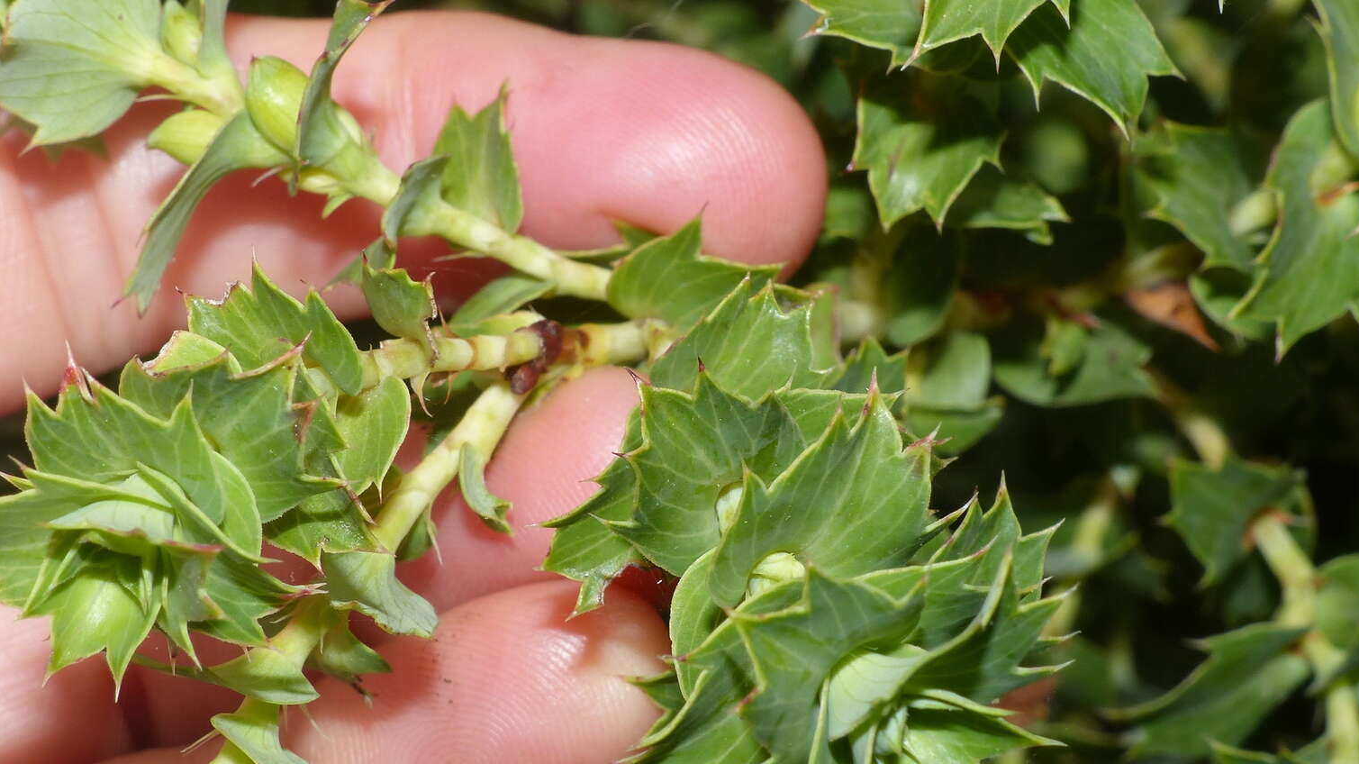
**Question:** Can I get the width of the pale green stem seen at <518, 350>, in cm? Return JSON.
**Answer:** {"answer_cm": 0.3}

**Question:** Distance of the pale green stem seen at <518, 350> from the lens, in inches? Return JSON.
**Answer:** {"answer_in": 5.3}

